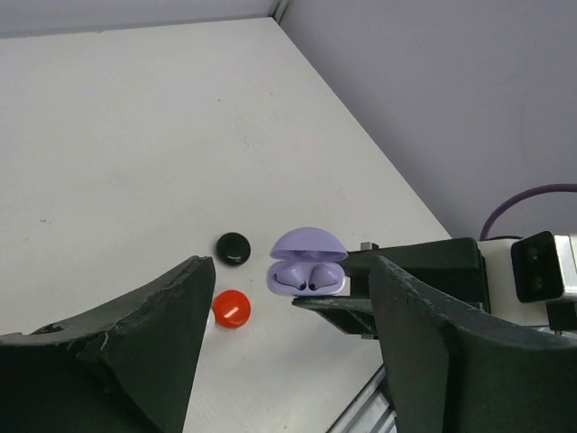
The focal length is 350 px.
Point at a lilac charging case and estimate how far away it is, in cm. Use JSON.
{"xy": [307, 252], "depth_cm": 21.2}
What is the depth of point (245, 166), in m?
0.588
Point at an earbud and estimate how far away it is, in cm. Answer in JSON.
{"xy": [323, 275], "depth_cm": 21.6}
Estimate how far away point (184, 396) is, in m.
0.114
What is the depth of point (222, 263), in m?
0.492
